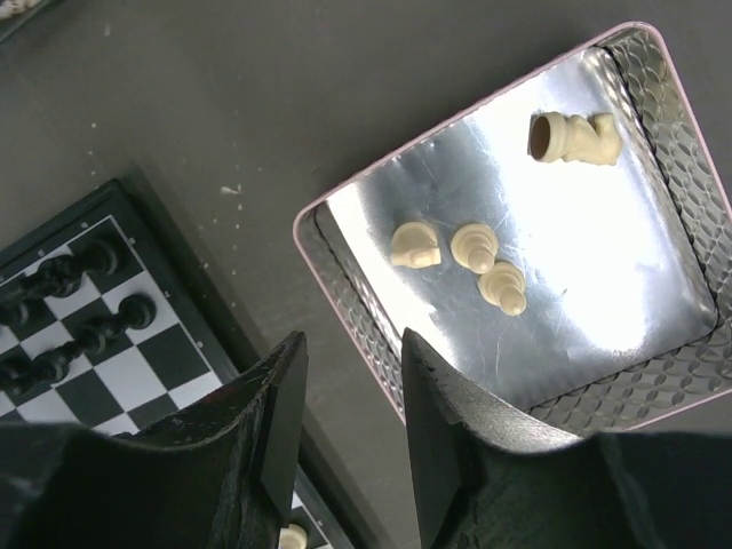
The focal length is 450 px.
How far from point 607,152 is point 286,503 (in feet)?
0.681

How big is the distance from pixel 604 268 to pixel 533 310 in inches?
1.71

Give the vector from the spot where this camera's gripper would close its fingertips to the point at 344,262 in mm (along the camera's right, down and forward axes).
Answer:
(-8, -29, 110)

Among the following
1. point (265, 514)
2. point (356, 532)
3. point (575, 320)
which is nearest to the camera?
point (265, 514)

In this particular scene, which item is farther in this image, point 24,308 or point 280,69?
point 24,308

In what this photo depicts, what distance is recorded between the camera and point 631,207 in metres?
0.231

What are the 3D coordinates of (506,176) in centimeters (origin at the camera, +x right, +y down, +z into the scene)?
(7.4, -5.3, 23.5)

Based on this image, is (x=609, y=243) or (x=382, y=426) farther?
(x=382, y=426)

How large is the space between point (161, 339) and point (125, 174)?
10.0 cm

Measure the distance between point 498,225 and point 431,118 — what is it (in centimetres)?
6.7

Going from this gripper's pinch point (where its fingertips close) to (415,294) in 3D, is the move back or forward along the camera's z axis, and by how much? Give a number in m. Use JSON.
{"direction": "forward", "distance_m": 0.111}

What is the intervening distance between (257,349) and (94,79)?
0.181 metres

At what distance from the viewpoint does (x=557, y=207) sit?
0.236m

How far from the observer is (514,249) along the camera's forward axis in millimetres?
245

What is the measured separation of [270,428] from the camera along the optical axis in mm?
85

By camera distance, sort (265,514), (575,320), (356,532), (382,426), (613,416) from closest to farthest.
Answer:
(265,514)
(613,416)
(575,320)
(382,426)
(356,532)

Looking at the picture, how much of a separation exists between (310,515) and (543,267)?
215 mm

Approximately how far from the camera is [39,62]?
0.249 meters

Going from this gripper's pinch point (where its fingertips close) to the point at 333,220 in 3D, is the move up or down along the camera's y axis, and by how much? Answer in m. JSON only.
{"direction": "up", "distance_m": 0.053}

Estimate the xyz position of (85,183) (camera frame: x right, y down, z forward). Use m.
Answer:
(-0.169, -0.057, 0.267)

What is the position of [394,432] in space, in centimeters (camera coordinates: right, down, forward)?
(1.8, 10.1, 29.1)

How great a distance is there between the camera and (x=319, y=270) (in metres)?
0.220

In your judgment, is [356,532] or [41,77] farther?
[356,532]

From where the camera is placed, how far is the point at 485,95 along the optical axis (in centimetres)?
22.8

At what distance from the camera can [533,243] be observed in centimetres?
24.3

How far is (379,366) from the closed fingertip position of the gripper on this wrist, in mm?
95

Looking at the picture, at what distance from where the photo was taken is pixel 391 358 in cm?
26.6
